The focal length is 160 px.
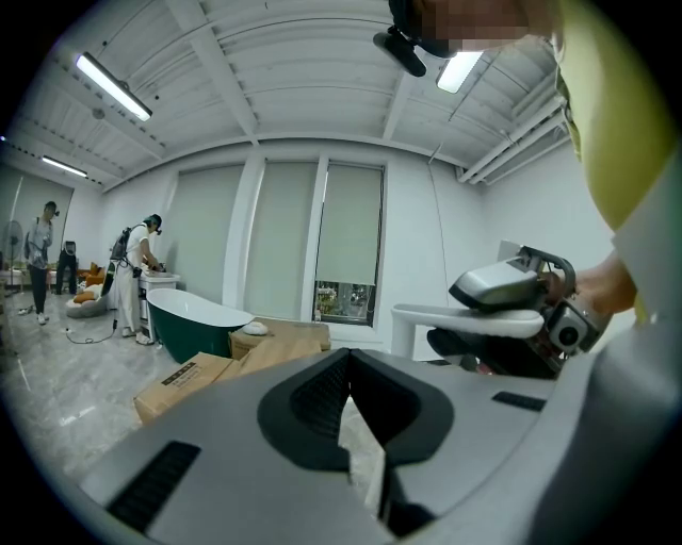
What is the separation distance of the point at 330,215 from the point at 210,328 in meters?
1.721

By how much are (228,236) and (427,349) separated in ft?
9.265

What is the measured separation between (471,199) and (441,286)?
1373 mm

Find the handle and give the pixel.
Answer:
(457,316)

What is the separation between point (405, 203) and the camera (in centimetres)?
178.7

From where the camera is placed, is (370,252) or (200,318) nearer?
(200,318)

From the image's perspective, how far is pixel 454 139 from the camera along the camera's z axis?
1459mm

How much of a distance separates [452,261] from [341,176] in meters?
1.794

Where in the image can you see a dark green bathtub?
(193, 326)

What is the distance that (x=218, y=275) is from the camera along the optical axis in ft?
5.858

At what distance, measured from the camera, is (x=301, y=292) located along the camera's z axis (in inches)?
73.12

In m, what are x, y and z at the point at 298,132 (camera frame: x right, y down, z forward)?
(-0.528, -1.655, 1.532)

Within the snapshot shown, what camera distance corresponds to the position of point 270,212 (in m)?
1.866

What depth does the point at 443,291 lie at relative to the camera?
1.783 metres

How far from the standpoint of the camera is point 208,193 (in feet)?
5.962

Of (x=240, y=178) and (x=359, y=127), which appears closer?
(x=359, y=127)

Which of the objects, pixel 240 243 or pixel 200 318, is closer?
pixel 200 318

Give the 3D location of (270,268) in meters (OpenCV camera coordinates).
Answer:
(-0.885, -0.025, 1.850)

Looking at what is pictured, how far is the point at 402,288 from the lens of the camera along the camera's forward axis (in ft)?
5.788
